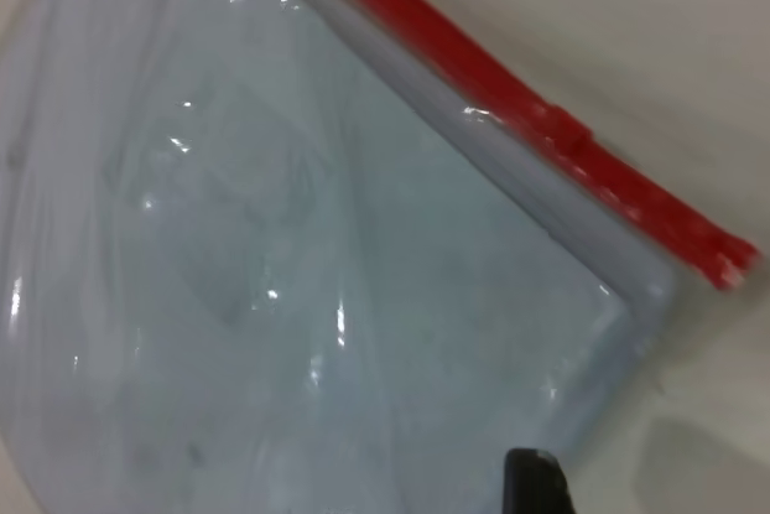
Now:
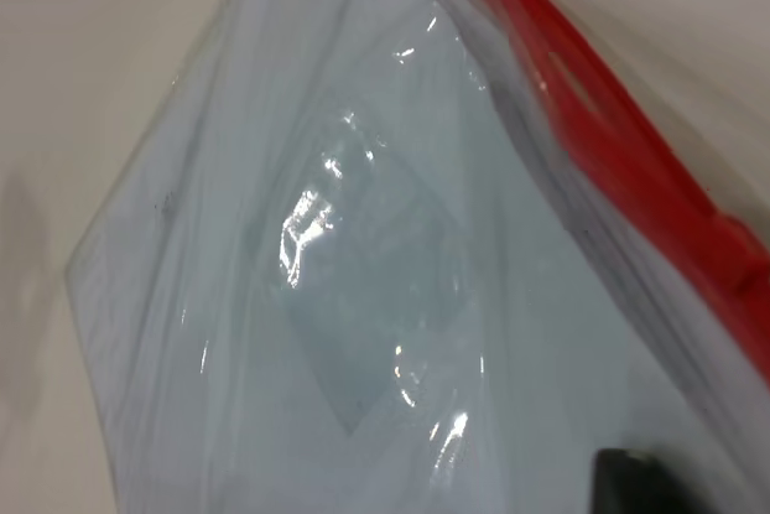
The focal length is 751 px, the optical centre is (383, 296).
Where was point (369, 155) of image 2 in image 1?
[216, 86]
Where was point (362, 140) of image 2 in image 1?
[208, 74]
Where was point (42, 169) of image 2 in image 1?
out of view
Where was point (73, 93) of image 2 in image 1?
out of view
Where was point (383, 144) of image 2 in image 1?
[228, 75]
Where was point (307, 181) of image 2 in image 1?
[160, 116]
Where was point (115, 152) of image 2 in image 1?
out of view
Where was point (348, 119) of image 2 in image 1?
[192, 57]
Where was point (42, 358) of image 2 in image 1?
out of view
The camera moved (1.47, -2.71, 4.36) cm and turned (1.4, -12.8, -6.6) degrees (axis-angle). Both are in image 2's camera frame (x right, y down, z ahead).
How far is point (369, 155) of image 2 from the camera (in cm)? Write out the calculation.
In image 1: (216, 86)
Lens distortion: small
Without the rotation = (216, 86) rotated by (-1.4, 12.8, 6.6) degrees = (410, 102)
Parallax in y = 102 − 155 = -53 px
Pixels from centre = 102 − 296 = -194 px
Depth = (focal length × move down − pixels from centre × move ahead) / parallax = (751 × (-2.71) − (-194) × 4.36) / (-53) = (-2035.21 − (-845.84)) / (-53) = -1189.37 / (-53) = 22.4 cm
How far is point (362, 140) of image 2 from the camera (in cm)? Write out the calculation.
In image 1: (208, 74)
Lens distortion: small
Without the rotation = (208, 74) rotated by (-1.4, 12.8, 6.6) degrees = (404, 90)
Parallax in y = 90 − 140 = -50 px
Pixels from centre = 90 − 296 = -206 px
Depth = (focal length × move down − pixels from centre × move ahead) / parallax = (751 × (-2.71) − (-206) × 4.36) / (-50) = (-2035.21 − (-898.16)) / (-50) = -1137.05 / (-50) = 22.7 cm
